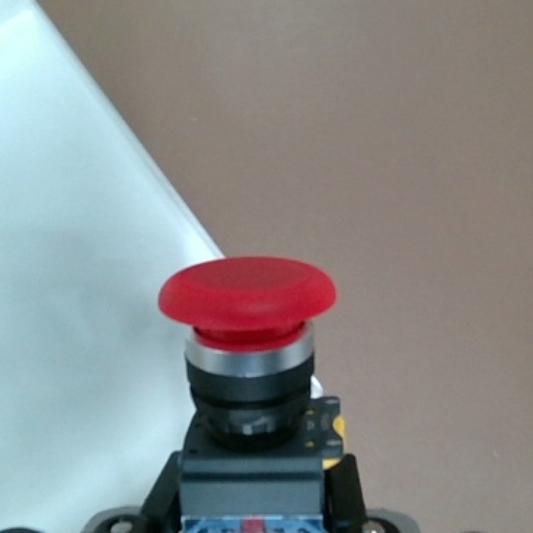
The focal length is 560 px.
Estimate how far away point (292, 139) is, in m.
0.450
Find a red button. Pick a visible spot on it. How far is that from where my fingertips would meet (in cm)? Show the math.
Where the fingertips would meet: pixel (265, 487), depth ≈ 16.4 cm
Red button: pixel (246, 304), depth ≈ 12.5 cm
Forward = object depth − fingertip depth = 12.5 − 16.4 = -3.9 cm
Right of the fingertips ≈ -0.2 cm
Down from the fingertips ≈ -5.5 cm
Distance = √(forward² + right² + down²) = √((-3.9)² + (-0.2)² + (-5.5)²) = 6.7 cm
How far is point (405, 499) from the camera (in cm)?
43.5
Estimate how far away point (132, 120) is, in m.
0.433
